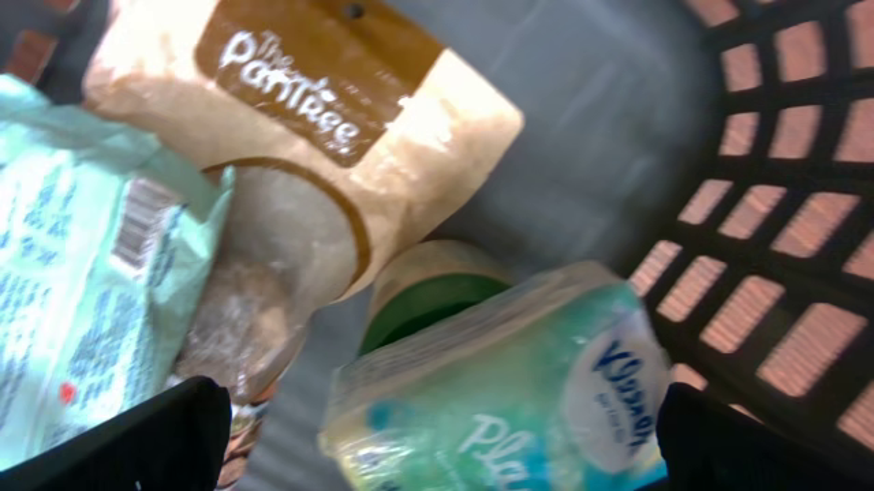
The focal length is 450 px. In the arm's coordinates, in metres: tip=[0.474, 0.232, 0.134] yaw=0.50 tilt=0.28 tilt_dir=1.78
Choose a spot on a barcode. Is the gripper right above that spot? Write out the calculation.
Barcode: at (150, 199)
Spot straight below the gripper: (433, 403)
Gap right in the image ≈ -0.079 m
Gap up in the image ≈ 0.040 m
Image right, in the arm's axes = (cos(yaw), sin(yaw)) = (cos(0.50), sin(0.50)) = (0.878, 0.479)
Image up, in the arm's axes = (-sin(yaw), cos(yaw)) = (-0.479, 0.878)
Move = gap right × image right + gap up × image up = -0.079 × (0.878, 0.479) + 0.040 × (-0.479, 0.878) = (-0.089, -0.003) m
Goal = tip + move = (0.474, 0.232) + (-0.089, -0.003) = (0.385, 0.229) m
Length of the move = √((-0.089)² + (-0.003)²) = 0.089 m
Lined up (within 0.02 m)? 0.089 ≥ 0.02, so no
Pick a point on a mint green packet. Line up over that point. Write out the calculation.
Mint green packet: at (505, 401)
Spot straight below the gripper: (433, 403)
Gap right in the image ≈ 0.015 m
Gap up in the image ≈ 0.002 m
Image right, in the arm's axes = (cos(yaw), sin(yaw)) = (cos(0.50), sin(0.50)) = (0.878, 0.479)
Image up, in the arm's axes = (-sin(yaw), cos(yaw)) = (-0.479, 0.878)
Move = gap right × image right + gap up × image up = 0.015 × (0.878, 0.479) + 0.002 × (-0.479, 0.878) = (0.012, 0.009) m
Goal = tip + move = (0.474, 0.232) + (0.012, 0.009) = (0.486, 0.241) m
Length of the move = √(0.012² + 0.009²) = 0.015 m
Lined up before the move (within 0.02 m)? 0.015 < 0.02, so yes
